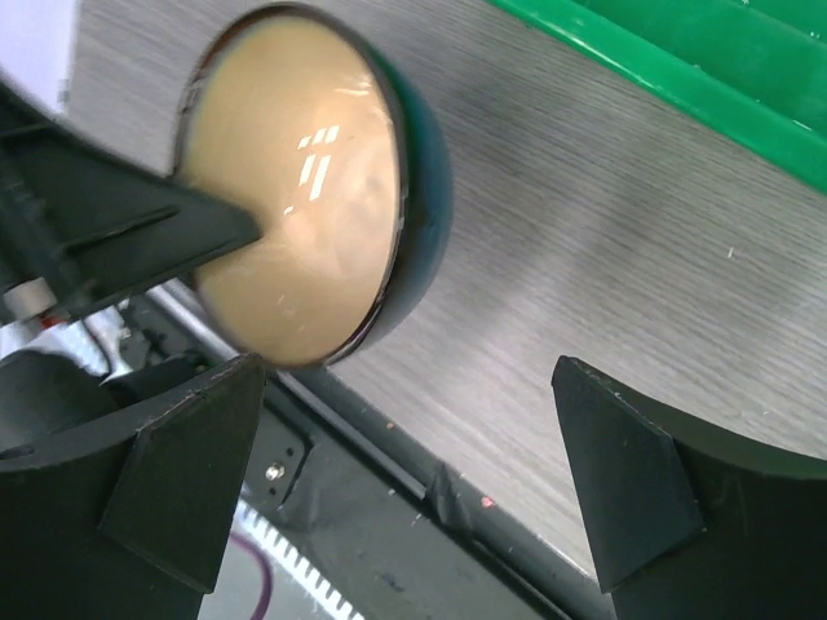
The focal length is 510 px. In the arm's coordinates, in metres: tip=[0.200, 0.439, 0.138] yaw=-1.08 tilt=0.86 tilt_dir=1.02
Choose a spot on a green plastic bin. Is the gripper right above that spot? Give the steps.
Green plastic bin: pixel (739, 63)
Where the gripper would land: (531, 312)
Error right in the image: about 0.080 m
Error up in the image: about 0.105 m
Image right, in the arm's axes = (cos(yaw), sin(yaw)) = (cos(-1.08), sin(-1.08)) = (0.471, -0.882)
Image up, in the arm's axes = (-sin(yaw), cos(yaw)) = (0.882, 0.471)
Move = error right * image right + error up * image up = 0.080 * (0.471, -0.882) + 0.105 * (0.882, 0.471) = (0.130, -0.021) m
Target = tip + move = (0.200, 0.439) + (0.130, -0.021) = (0.330, 0.418) m
Length of the move = sqrt(0.130^2 + (-0.021)^2) = 0.132 m
Lined up (within 0.02 m)? 0.132 >= 0.02, so no
